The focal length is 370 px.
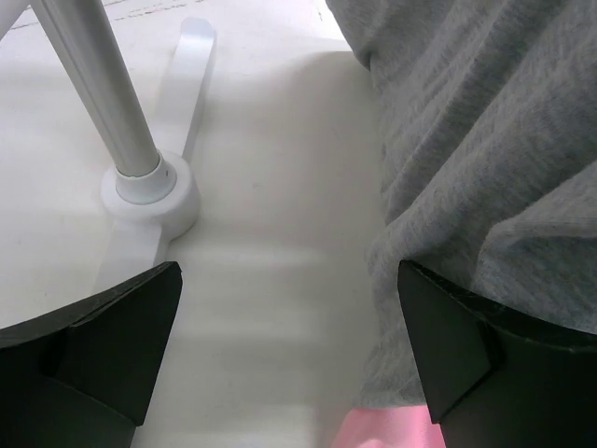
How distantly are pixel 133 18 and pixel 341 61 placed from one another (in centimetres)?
21.0

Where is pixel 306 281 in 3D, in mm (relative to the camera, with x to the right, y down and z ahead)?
(3, 32, 226)

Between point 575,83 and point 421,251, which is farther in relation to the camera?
point 421,251

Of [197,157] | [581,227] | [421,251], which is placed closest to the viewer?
[581,227]

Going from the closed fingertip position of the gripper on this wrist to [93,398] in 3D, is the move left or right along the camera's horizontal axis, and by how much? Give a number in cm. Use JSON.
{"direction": "left", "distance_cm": 4.5}

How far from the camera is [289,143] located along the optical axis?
11.16 inches

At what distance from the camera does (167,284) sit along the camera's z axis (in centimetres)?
13.8

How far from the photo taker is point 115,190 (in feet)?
0.72

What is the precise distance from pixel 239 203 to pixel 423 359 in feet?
0.55

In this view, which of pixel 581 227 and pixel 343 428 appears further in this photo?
pixel 343 428

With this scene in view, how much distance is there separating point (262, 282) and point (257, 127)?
132mm

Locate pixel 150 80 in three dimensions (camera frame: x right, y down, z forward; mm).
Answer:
(-129, -127, 310)

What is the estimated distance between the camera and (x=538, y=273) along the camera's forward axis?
0.09m

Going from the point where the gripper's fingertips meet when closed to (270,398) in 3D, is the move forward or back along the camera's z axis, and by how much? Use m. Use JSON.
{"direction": "forward", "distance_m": 0.041}

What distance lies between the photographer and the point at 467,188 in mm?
107

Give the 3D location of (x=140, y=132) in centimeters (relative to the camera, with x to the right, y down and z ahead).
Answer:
(-8.4, -5.1, 18.9)

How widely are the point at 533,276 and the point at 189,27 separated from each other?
1.114 feet

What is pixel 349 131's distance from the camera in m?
0.29

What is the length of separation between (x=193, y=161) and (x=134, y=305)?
0.18 meters

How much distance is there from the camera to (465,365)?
0.09 metres

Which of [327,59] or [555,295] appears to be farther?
[327,59]

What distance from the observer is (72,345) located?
0.265ft

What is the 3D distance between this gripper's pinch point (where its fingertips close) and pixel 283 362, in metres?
0.08

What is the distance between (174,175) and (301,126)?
11.4cm

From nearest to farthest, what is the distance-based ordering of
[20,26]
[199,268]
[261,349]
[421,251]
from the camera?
[421,251]
[261,349]
[199,268]
[20,26]

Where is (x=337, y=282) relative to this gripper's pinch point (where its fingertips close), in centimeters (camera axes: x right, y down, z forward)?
(2.8, 1.7, 7.7)

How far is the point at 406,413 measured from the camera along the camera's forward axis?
0.531ft
